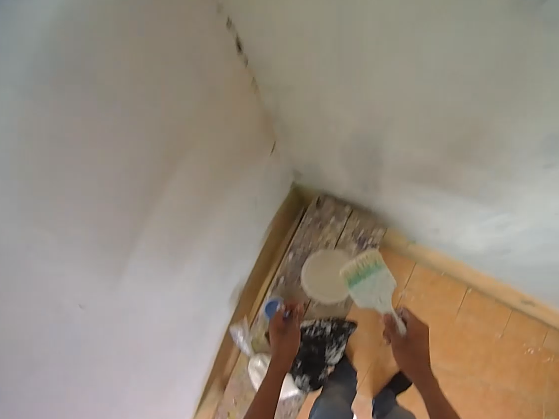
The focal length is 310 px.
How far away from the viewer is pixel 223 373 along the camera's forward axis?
1126 mm

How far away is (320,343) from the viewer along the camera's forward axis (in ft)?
2.728

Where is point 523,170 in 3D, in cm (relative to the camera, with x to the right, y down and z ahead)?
(32.2, -6.6, 31.7)

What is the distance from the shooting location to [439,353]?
1.197m

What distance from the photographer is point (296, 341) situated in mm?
561

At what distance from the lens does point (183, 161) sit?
46.6cm

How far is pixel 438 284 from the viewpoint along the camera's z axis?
1.268 meters

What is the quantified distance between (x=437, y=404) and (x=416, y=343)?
0.113m

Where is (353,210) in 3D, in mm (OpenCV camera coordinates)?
(232, 4, 943)

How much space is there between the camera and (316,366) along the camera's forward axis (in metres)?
0.831

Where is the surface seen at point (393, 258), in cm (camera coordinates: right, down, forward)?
(53.2, 22.7, 135.3)

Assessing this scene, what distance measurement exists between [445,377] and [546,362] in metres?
0.624

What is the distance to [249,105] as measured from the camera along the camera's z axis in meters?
0.531

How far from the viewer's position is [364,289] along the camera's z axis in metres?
0.451
